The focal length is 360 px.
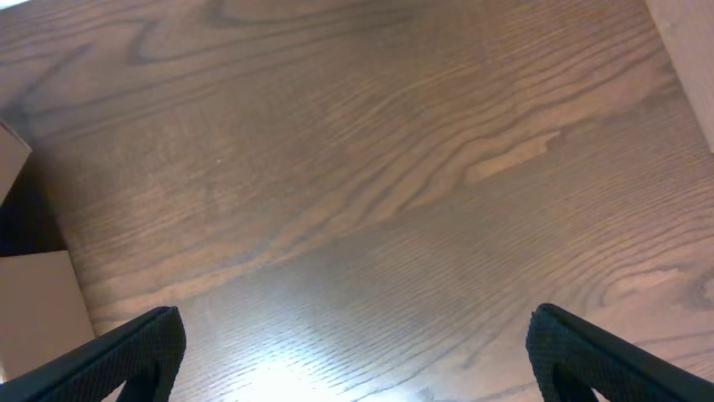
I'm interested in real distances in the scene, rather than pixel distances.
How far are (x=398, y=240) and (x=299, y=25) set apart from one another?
0.254 m

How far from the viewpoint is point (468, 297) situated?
0.384 meters

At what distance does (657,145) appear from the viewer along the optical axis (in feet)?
1.320

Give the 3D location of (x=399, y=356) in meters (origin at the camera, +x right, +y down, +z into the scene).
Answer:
(0.048, 0.165, 0.378)

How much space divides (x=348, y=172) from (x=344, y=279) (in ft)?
0.369

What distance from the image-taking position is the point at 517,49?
1.308ft

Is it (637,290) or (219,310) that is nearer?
(219,310)

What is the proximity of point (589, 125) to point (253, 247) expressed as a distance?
39.0 centimetres

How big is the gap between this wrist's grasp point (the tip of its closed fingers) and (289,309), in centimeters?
29.8

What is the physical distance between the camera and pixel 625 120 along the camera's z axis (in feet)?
1.318

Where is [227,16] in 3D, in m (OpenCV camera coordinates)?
(-0.135, -0.196, 0.384)

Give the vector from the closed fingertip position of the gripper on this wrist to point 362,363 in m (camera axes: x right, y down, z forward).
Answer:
(0.009, 0.136, 0.281)

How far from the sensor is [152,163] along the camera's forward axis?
1.225 feet

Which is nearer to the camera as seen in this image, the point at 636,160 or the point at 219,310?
the point at 219,310

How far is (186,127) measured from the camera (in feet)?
1.237

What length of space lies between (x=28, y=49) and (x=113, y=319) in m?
0.293

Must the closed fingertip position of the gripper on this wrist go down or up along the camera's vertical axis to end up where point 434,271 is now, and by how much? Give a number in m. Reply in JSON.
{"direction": "down", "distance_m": 0.042}

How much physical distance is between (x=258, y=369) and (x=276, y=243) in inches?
5.09

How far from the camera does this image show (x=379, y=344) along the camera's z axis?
377 millimetres

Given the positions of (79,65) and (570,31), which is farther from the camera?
(570,31)

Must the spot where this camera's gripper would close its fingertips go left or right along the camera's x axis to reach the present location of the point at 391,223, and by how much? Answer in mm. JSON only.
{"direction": "right", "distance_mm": 40}

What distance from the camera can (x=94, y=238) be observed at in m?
0.367

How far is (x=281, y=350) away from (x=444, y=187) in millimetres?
241

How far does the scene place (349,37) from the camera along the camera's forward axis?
390 mm

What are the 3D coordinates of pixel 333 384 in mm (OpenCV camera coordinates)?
(-21, 192, 373)
